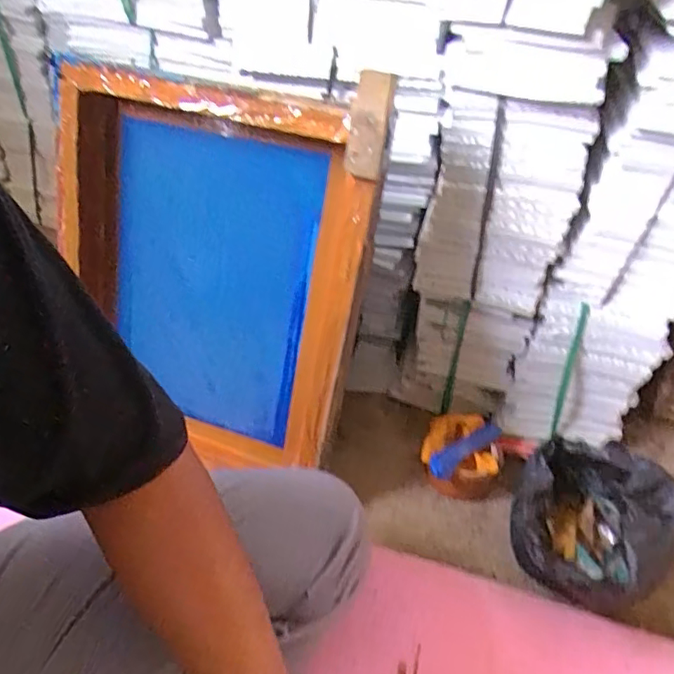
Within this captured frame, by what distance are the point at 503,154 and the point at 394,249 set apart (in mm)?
227

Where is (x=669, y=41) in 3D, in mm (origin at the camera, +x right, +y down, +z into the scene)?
(287, -255, 480)

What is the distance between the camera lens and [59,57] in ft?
1.821

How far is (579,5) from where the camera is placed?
1.507ft

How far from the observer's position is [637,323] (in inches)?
26.21

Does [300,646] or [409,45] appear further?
[409,45]

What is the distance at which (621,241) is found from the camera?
2.010 ft

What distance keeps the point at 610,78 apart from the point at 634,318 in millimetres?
284

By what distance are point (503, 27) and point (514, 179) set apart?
15.2 cm

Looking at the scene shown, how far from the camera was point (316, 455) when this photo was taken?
0.661 metres

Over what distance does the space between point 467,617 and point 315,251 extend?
430mm

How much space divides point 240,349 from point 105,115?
0.994 ft

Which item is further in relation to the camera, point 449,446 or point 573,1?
point 449,446

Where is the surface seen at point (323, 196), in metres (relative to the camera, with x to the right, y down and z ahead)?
(-0.014, -0.144, 0.568)

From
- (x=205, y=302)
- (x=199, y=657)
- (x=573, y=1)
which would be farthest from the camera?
(x=205, y=302)

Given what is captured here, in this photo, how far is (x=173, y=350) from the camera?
0.716m

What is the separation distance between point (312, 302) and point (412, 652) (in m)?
0.389

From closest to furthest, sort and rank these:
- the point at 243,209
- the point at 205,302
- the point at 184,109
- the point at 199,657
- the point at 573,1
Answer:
the point at 199,657 → the point at 573,1 → the point at 184,109 → the point at 243,209 → the point at 205,302

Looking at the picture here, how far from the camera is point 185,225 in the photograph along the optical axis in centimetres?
65.0

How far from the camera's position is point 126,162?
617 millimetres

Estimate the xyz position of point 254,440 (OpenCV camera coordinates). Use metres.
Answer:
(-0.106, 0.133, 0.709)

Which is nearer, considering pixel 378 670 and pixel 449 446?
pixel 378 670

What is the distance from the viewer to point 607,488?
634 millimetres
